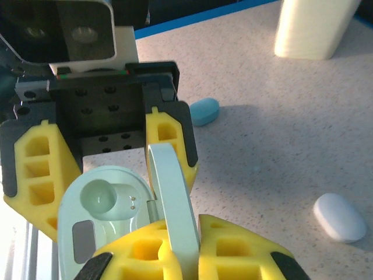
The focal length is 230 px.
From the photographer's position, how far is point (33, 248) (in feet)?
1.020

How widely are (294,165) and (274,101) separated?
5.45 inches

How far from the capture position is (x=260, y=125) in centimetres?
39.5

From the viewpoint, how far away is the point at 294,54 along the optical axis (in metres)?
0.482

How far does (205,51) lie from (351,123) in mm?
338

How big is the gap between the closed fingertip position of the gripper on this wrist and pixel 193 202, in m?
0.240

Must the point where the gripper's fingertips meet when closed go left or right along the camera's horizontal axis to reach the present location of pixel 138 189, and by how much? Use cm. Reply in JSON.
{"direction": "left", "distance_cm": 2.4}

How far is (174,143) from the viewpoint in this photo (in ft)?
0.411

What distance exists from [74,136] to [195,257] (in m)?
0.118

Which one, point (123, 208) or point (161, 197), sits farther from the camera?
point (123, 208)

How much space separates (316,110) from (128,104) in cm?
37.1

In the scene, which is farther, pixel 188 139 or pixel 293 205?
pixel 293 205

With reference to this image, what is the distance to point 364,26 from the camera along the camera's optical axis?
1.739 feet

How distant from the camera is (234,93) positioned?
44.7cm

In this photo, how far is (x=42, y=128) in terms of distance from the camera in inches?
4.52

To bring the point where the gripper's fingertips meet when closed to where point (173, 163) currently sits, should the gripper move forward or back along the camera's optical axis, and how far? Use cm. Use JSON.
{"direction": "back", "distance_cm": 1.8}

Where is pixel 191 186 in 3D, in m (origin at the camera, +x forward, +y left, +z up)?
(0.127, -0.002, -0.025)

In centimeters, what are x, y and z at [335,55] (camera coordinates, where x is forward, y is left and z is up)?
(48.2, -31.6, 18.6)

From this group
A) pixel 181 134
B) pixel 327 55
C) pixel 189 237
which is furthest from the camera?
pixel 327 55

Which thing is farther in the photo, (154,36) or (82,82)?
(154,36)

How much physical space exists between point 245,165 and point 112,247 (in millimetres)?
309

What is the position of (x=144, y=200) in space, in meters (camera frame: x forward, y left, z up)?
(0.102, 0.019, -0.026)

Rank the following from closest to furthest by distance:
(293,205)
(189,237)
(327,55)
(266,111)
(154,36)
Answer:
(189,237)
(293,205)
(266,111)
(327,55)
(154,36)

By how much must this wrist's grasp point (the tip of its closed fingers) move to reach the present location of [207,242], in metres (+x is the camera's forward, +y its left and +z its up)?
(-0.025, -0.005, 0.005)

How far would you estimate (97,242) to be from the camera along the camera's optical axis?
0.302 ft

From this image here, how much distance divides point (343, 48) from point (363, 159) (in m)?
0.288

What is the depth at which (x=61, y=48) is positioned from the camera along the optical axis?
0.098m
